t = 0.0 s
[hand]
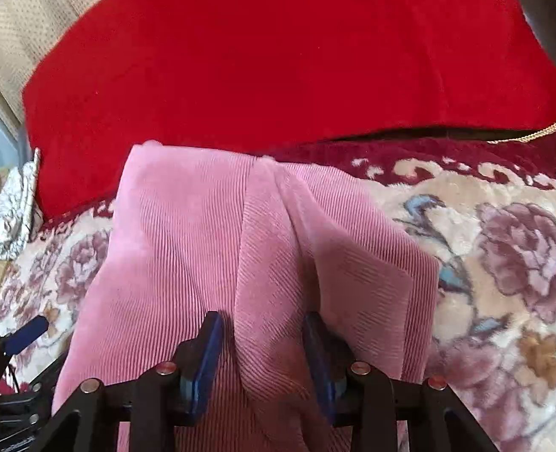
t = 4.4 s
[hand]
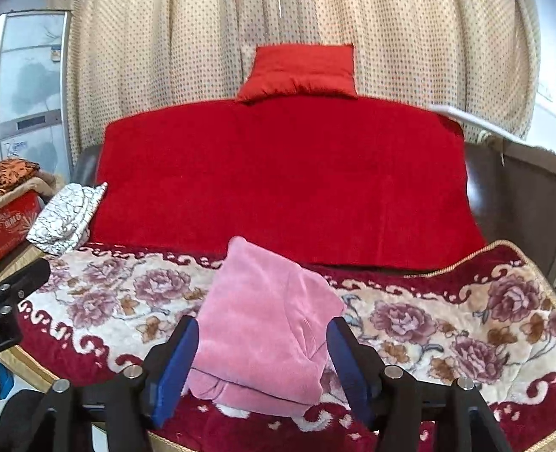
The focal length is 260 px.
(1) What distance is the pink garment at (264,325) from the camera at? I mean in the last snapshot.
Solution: Close to 12.9 inches.
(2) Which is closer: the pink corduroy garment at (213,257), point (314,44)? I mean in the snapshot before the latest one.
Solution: That would be the pink corduroy garment at (213,257).
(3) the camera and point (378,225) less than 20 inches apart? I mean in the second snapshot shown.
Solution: Nope.
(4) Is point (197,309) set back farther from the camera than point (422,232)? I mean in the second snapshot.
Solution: Nope.
